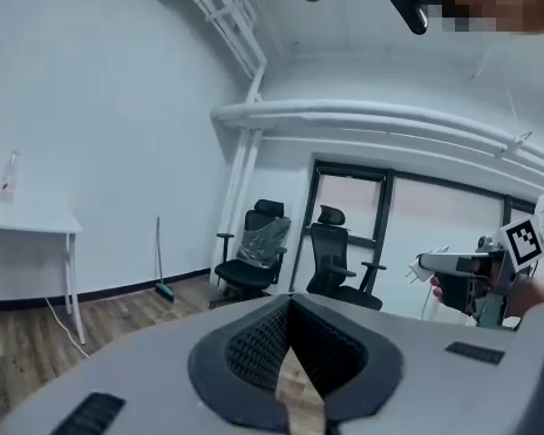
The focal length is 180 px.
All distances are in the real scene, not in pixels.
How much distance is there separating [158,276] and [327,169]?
236.6 centimetres

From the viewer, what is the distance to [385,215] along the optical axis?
6.020ft

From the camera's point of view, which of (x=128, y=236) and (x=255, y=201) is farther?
(x=255, y=201)

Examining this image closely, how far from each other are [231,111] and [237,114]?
0.07 meters

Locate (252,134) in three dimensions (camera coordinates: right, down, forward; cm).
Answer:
(-25.7, -104.8, 209.5)

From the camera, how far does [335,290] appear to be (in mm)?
1499

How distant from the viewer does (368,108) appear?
1207 millimetres

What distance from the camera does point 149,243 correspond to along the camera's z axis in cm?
161.1

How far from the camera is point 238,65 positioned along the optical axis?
79.67 inches

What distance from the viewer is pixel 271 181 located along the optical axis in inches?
84.89

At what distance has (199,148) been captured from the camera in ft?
6.32

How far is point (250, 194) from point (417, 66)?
9.057ft

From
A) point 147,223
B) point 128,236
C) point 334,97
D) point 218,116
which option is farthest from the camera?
point 218,116

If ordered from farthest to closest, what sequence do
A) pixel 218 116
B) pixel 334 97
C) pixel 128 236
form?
pixel 218 116
pixel 334 97
pixel 128 236

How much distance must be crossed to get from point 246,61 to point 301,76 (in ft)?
2.41

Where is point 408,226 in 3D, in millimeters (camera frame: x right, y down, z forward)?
(1633, 129, 1773)

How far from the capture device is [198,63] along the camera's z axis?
1.51 m

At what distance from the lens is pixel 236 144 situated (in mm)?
2490

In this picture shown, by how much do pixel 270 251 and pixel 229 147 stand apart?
155.4 centimetres

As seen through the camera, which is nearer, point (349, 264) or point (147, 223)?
point (147, 223)

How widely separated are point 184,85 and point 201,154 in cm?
78.8

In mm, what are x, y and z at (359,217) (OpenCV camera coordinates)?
(1070, 7, 2014)
